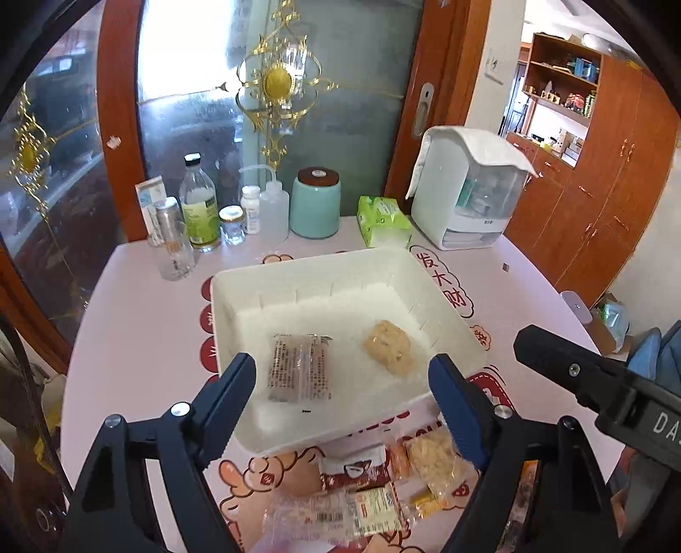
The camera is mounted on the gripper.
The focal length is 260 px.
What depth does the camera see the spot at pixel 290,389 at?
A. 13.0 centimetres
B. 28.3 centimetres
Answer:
B. 28.3 centimetres
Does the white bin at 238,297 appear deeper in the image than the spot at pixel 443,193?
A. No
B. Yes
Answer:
A. No
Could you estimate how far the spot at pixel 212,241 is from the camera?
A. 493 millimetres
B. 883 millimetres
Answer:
A. 493 millimetres
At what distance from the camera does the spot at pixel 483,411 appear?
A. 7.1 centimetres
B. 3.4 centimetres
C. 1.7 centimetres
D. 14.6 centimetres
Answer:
A. 7.1 centimetres
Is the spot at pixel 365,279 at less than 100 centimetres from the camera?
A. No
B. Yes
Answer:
B. Yes
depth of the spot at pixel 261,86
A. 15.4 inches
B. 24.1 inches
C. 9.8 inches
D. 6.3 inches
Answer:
A. 15.4 inches
